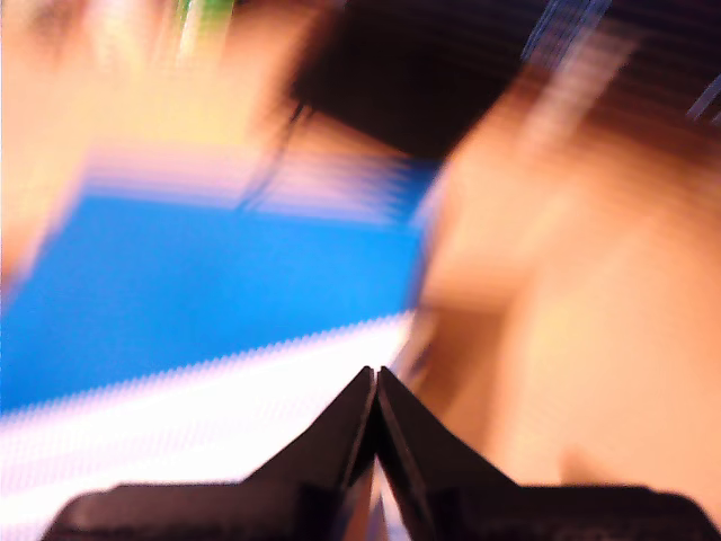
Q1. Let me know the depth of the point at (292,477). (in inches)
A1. It's 3.1 in away.

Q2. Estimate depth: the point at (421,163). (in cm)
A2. Its depth is about 45.5 cm.

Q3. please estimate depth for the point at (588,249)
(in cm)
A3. Close to 38.6 cm.

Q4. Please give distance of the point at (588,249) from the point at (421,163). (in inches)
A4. They're about 6.2 in apart.

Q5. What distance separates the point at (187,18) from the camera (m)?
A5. 0.575 m, roughly.

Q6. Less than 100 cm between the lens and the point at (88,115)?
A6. yes

